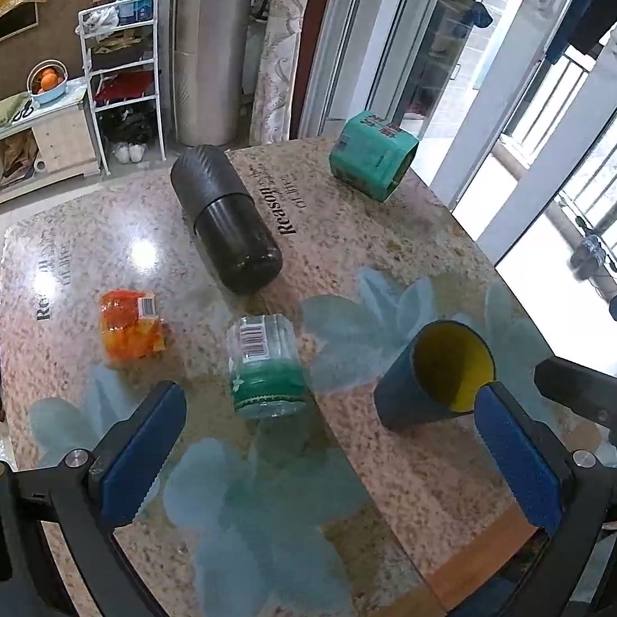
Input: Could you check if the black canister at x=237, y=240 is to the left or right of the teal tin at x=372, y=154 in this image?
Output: Left.
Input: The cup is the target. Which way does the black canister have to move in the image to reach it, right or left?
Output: Right.
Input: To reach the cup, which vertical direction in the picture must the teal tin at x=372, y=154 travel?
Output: Down.
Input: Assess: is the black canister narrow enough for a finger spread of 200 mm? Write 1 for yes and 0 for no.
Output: 1
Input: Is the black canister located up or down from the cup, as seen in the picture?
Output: Up.
